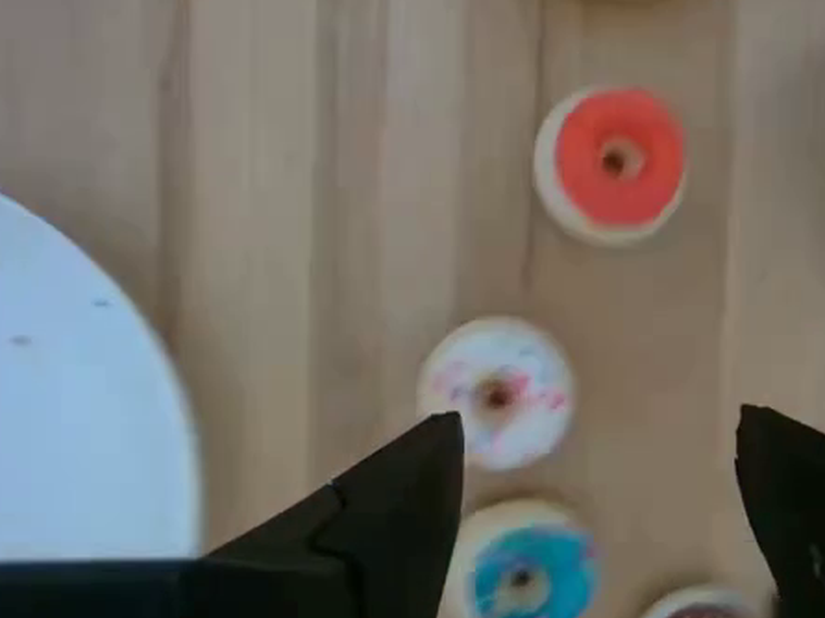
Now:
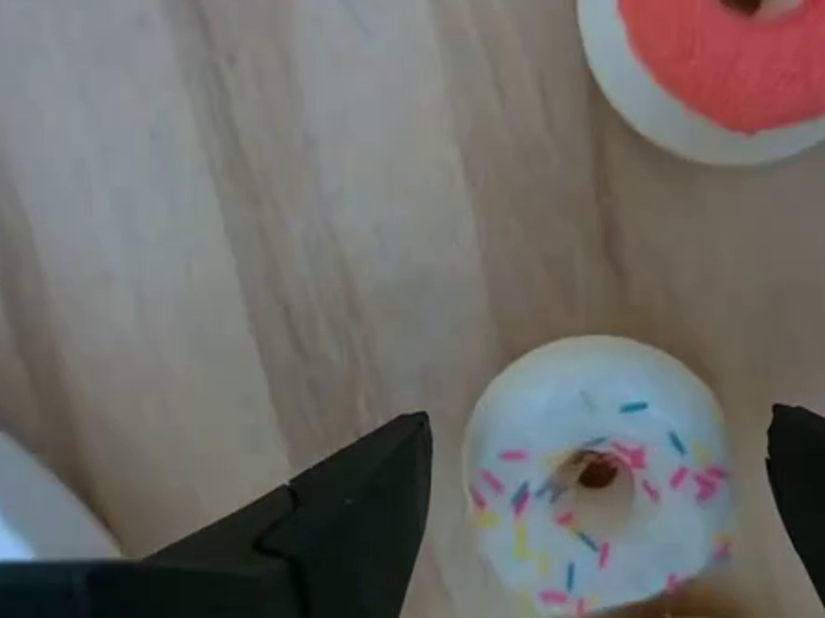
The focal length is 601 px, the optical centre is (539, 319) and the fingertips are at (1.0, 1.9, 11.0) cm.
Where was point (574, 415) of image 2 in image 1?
[493, 351]
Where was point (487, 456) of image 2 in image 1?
[440, 366]
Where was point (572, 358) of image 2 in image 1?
[497, 325]
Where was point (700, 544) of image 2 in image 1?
[546, 436]
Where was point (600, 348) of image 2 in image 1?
[512, 323]
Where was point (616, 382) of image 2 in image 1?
[518, 341]
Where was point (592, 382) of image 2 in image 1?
[505, 340]
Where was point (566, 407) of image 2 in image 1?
[489, 350]
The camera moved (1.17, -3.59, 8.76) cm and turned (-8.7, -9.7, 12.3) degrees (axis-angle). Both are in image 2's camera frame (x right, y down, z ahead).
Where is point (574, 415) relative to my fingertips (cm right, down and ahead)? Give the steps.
Match in image 1: (493, 351)
Lens distortion: small
Corrected for the turn = (493, 351) rotated by (8.7, 9.7, -12.3) degrees = (593, 258)
Disparity in y = 258 - 415 = -157 px
Pixels from centre = 258 - 319 = -61 px
Depth = (focal length * move down - pixels from centre * move ahead) / disparity = (601 * (-3.59) - (-61) * 8.76) / (-157) = (-2157.59 - (-534.36)) / (-157) = -1623.23 / (-157) = 10.3 cm
Right of the camera = (x - centre x) * depth / focal length = (574 - 539) * 10.3 / 601 = 0.6 cm
Down from the camera = (y - centre y) * depth / focal length = (415 - 319) * 10.3 / 601 = 1.6 cm
From the fingertips = (right, down, depth) - fingertips = (0.6, 1.6, 10.3) - (1.0, 1.9, 11.0) = (-0.4, -0.3, -0.7) cm
If I closed now, would that point be between the fingertips? yes
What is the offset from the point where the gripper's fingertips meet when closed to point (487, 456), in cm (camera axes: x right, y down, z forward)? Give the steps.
Match in image 1: (440, 366)
Lens distortion: small
Corrected for the turn = (440, 366) rotated by (8.7, 9.7, -12.3) degrees = (544, 284)
Disparity in y = 284 - 456 = -172 px
Pixels from centre = 284 - 319 = -35 px
Depth = (focal length * move down - pixels from centre * move ahead) / disparity = (601 * (-3.59) - (-35) * 8.76) / (-172) = (-2157.59 - (-306.6)) / (-172) = -1850.99 / (-172) = 10.8 cm
Right of the camera = (x - centre x) * depth / focal length = (487 - 539) * 10.8 / 601 = -0.9 cm
Down from the camera = (y - centre y) * depth / focal length = (456 - 319) * 10.8 / 601 = 2.5 cm
From the fingertips = (right, down, depth) - fingertips = (-0.9, 2.5, 10.8) - (1.0, 1.9, 11.0) = (-1.9, 0.6, -0.2) cm
If I closed now, would that point be between the fingertips? yes
